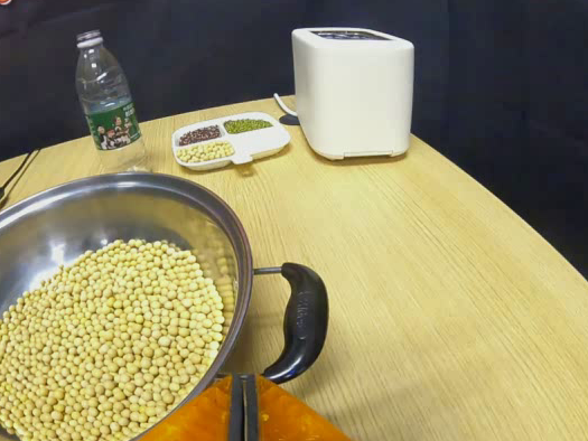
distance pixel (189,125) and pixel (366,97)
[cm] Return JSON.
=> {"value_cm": 27.3}
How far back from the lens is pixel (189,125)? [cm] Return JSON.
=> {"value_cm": 49.8}
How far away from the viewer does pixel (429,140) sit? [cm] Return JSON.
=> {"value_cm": 78.7}
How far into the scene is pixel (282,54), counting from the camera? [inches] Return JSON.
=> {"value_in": 26.0}
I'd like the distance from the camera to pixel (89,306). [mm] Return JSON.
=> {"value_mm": 229}
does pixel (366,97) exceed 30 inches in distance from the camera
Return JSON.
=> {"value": false}
